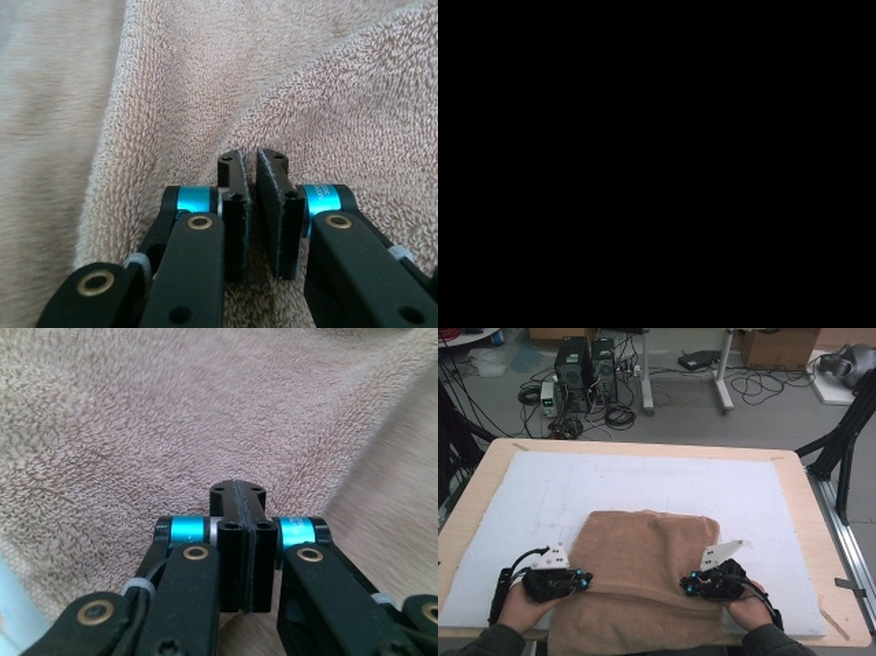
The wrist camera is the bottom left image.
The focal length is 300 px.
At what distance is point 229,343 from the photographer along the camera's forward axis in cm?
19.1

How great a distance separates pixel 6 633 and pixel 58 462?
0.201ft

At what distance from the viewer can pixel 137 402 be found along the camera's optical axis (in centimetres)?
14.9

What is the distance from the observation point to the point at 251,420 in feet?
0.538

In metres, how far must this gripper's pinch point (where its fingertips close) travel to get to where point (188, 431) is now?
0.056

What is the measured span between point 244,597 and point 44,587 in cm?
6.0

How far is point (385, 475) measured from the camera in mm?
155

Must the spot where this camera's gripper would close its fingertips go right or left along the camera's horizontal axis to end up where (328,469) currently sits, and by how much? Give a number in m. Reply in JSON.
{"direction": "right", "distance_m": 0.044}

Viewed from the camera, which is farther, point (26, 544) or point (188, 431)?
point (188, 431)

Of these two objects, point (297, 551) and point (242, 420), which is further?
point (242, 420)

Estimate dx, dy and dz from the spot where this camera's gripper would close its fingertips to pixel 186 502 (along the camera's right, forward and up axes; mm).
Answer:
(-18, 5, 3)

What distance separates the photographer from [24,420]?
115 mm

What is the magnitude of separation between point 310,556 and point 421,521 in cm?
10.3

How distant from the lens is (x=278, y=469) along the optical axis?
14.0 cm

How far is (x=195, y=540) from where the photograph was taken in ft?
0.272

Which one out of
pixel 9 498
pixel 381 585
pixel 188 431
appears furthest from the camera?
pixel 188 431

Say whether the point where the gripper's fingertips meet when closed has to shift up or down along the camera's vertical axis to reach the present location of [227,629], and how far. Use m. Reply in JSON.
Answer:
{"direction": "down", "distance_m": 0.040}

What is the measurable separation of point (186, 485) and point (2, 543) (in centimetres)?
6.7

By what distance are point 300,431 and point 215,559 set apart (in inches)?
4.40

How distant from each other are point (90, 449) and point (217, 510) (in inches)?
2.34

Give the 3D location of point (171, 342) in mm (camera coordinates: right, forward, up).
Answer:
(-29, 179, 91)

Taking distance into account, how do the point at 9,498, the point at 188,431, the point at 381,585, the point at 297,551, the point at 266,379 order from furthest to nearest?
the point at 266,379 → the point at 188,431 → the point at 381,585 → the point at 9,498 → the point at 297,551

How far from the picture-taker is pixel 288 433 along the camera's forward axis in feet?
0.523

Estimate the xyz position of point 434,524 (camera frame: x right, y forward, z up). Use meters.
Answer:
(0.102, 0.145, -0.015)

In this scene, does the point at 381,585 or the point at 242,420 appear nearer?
the point at 381,585

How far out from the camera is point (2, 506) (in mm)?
93

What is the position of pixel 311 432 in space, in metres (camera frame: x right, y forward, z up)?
(0.048, 0.158, 0.031)
